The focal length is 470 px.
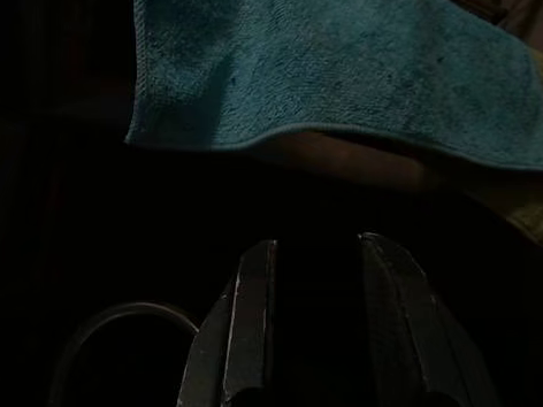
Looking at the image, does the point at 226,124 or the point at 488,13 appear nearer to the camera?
the point at 226,124

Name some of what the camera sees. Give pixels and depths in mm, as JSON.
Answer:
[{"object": "blue towel", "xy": [318, 41], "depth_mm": 282}]

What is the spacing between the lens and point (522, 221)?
36.3 cm

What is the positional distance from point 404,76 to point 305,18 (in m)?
0.08

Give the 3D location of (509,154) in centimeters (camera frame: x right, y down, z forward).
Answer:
(17.8, -3.7, 34.0)

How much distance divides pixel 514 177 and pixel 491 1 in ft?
1.09

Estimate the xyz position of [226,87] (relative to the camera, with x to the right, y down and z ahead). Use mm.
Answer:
(-26, -69, 272)

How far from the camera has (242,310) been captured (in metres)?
0.08

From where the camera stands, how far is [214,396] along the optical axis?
0.07 meters

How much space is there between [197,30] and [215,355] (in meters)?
0.22

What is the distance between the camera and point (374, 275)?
9.9 cm

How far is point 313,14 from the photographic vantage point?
11.29 inches

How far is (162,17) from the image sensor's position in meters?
0.24

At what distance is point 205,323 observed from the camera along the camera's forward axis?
86 mm

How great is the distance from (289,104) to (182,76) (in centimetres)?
6.3

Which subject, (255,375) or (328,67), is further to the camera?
(328,67)

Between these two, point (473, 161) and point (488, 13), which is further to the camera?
point (488, 13)

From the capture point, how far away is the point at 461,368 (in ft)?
0.24
